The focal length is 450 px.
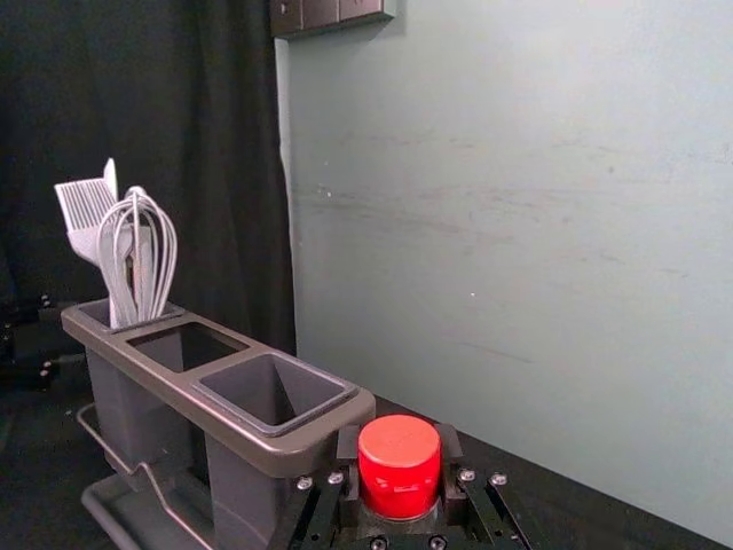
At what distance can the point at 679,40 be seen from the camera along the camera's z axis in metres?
0.509

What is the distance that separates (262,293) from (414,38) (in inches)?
23.00

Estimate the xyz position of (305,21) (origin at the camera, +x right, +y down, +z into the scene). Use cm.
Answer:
(-10.6, -44.7, 78.6)

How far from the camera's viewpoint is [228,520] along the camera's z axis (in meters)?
0.226

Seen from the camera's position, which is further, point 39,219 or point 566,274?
point 39,219

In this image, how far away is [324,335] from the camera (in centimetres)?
100.8

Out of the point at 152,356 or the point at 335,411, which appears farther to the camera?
the point at 152,356

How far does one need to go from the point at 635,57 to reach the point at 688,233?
0.222 m

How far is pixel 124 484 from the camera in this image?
0.353 meters

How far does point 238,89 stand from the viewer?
85.4 cm

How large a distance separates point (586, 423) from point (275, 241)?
66.4 centimetres

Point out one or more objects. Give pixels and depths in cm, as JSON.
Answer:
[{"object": "red cap", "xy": [399, 458], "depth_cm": 12.5}]

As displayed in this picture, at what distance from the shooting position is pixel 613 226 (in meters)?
0.595

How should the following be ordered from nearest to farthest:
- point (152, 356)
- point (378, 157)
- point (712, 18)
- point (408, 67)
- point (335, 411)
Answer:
point (335, 411) < point (152, 356) < point (712, 18) < point (408, 67) < point (378, 157)

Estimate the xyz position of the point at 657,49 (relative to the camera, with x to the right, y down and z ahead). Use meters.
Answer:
(0.341, -0.264, 0.522)

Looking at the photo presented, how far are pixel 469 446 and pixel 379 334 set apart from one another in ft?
1.579

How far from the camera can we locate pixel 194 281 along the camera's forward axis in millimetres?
908

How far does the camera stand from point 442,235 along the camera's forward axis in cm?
76.2
